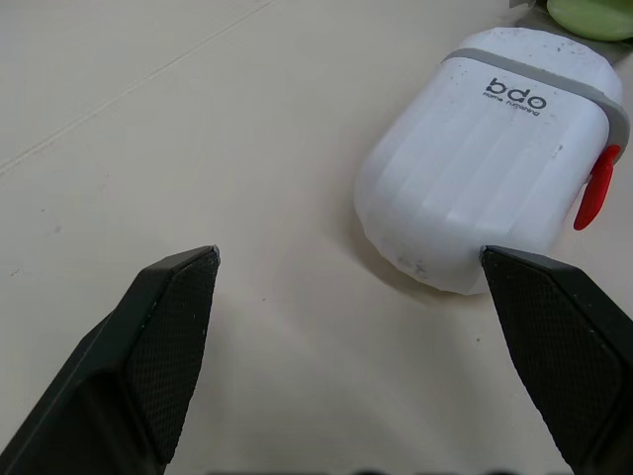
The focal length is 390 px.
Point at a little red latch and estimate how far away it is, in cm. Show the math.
Location: (594, 187)
Edges: (583, 229), (611, 146)
Apparent span = √((611 − 583)² + (229 − 146)²) = 88 px
Physical span ≈ 3.1 cm
Distance from the camera = focal length × physical span ÷ apparent span = 390 × 3.1 ÷ 88 = 13.7 cm
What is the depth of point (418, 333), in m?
0.12
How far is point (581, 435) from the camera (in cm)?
6.4
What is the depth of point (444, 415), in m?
0.11
